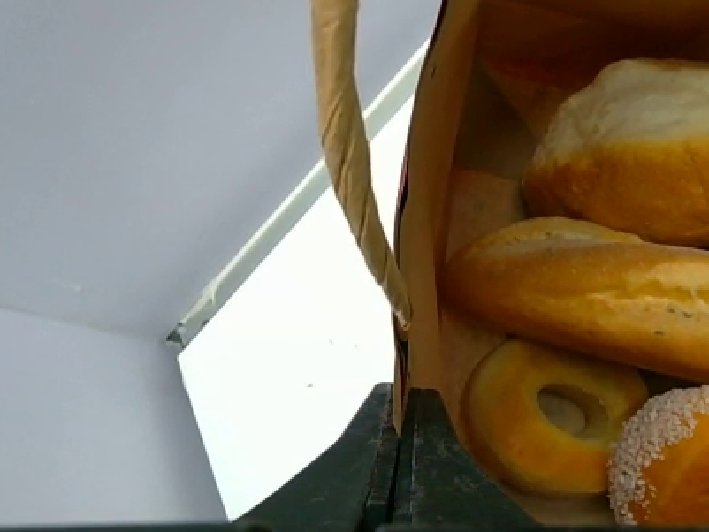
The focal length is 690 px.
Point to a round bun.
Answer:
(681,149)

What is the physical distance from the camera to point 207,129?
0.562m

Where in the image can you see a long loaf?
[651, 311]

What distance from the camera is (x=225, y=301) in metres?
0.652

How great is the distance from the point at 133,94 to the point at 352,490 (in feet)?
1.575

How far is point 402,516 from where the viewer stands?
0.079 meters

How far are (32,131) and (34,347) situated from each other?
0.194 m

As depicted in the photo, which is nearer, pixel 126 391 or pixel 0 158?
pixel 0 158

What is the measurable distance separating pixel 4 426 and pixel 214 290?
0.689 ft

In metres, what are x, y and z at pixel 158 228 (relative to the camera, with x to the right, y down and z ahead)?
(-0.166, -0.030, 0.617)

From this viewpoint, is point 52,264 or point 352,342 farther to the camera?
point 52,264

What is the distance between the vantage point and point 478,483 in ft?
0.291

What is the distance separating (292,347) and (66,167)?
21.3cm

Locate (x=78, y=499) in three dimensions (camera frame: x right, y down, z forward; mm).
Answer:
(-207, 176, 532)

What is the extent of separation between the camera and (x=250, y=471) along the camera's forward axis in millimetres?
557

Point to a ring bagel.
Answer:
(554, 412)

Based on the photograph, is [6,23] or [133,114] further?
[133,114]

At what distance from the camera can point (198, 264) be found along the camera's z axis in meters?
0.665

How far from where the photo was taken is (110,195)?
572 mm

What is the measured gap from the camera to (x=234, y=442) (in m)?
0.580
